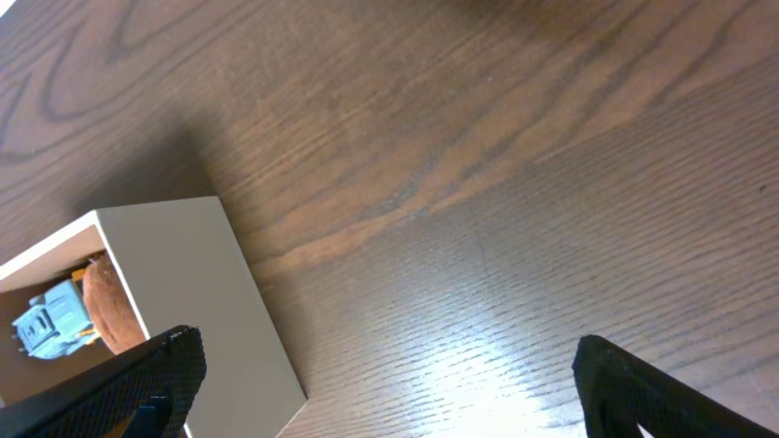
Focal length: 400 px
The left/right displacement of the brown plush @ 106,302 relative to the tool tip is 18 cm left.
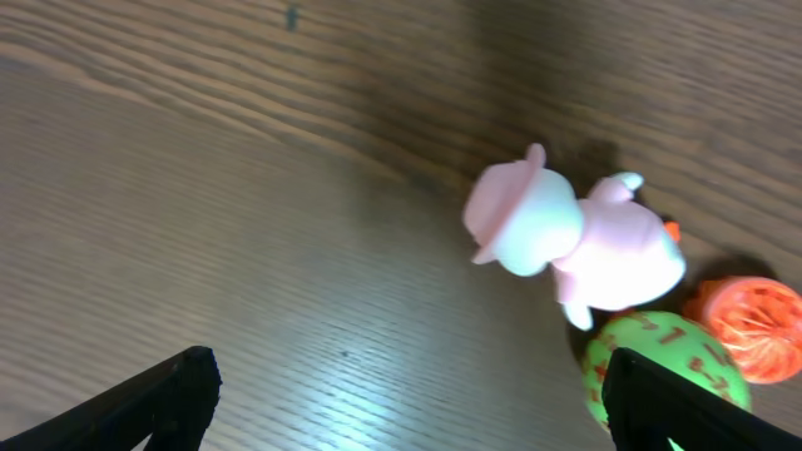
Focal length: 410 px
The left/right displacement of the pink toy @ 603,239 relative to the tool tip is 9 cm right.
